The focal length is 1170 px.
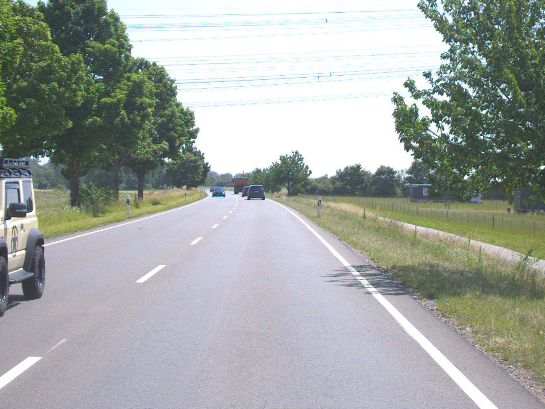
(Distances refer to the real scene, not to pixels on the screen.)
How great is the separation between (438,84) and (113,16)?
40.5 metres

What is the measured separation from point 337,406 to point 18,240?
23.6 ft

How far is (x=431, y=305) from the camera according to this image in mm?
14961

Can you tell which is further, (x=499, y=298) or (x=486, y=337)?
(x=499, y=298)

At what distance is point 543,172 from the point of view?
842 inches

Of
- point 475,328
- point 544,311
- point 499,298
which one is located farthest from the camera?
point 499,298

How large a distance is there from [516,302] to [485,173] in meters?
7.26

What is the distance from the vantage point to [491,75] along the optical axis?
19.6 m

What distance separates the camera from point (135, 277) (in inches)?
741

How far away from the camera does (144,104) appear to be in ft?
188

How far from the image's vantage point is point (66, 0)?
2320 inches

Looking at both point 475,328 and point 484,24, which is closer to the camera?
point 475,328

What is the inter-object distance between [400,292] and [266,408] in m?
8.74

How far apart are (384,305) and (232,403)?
6843 millimetres

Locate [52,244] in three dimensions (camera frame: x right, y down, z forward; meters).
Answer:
(-3.08, 0.56, 16.36)

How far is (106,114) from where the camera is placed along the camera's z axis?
5498 centimetres

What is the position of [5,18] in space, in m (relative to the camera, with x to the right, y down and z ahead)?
(-6.21, -4.30, 27.20)

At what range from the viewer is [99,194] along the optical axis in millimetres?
62378

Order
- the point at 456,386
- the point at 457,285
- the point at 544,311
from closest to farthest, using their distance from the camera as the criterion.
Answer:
the point at 456,386
the point at 544,311
the point at 457,285

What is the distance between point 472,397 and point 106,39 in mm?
51768

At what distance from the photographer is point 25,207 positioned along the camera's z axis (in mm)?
15488

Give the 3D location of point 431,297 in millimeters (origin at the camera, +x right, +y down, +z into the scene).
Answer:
(2236, 1292, 16392)

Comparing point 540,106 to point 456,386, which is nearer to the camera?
point 456,386
